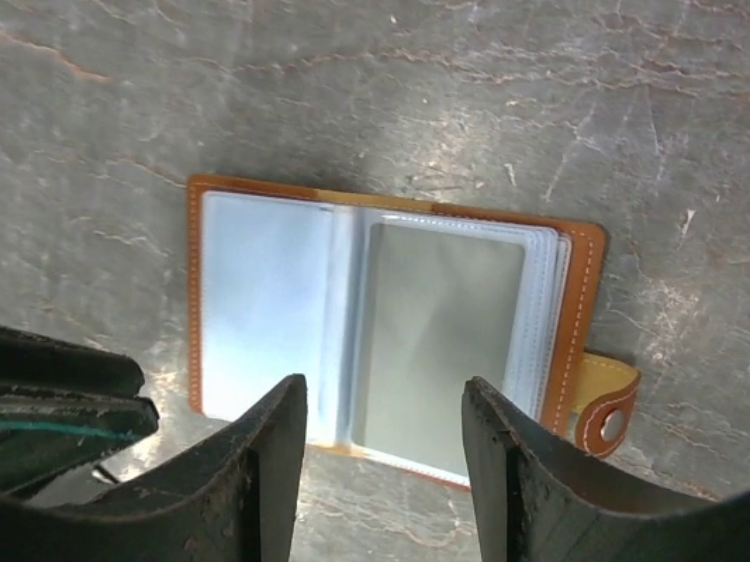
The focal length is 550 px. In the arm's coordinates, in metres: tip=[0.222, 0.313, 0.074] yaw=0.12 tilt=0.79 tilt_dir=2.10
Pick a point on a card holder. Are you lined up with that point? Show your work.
Card holder: at (384, 297)
Spot straight below the gripper: (436, 351)
Error right in the picture ≈ -0.019 m
Error up in the picture ≈ 0.018 m
Picture right, in the arm's axes = (cos(yaw), sin(yaw)) = (cos(0.12), sin(0.12)) = (0.993, 0.120)
Picture up, in the arm's axes = (-sin(yaw), cos(yaw)) = (-0.120, 0.993)
Move = error right · picture right + error up · picture up = -0.019 · (0.993, 0.120) + 0.018 · (-0.120, 0.993) = (-0.021, 0.016) m
New position = tip + move = (0.222, 0.313) + (-0.021, 0.016) = (0.201, 0.329) m
Distance to move = √((-0.021)² + 0.016²) = 0.026 m
Lined up (within 0.02 m)? 0.026 ≥ 0.02, so no
